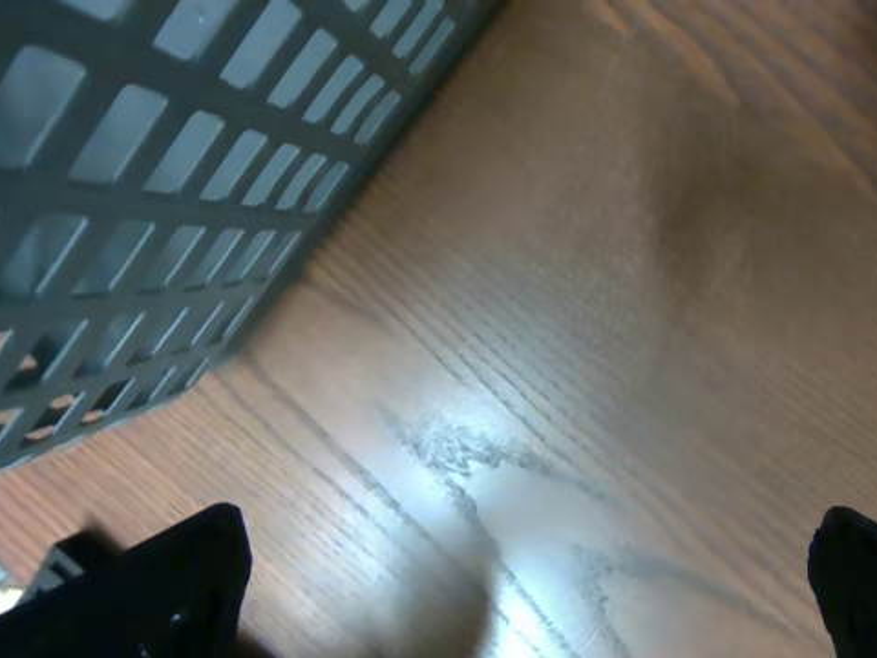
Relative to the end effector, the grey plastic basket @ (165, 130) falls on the left.
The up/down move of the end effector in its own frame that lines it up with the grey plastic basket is 5.3 centimetres up.
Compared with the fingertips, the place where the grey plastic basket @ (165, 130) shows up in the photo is higher.
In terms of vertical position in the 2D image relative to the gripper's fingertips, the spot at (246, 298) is further up.
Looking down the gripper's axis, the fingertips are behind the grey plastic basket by 8.1 centimetres.
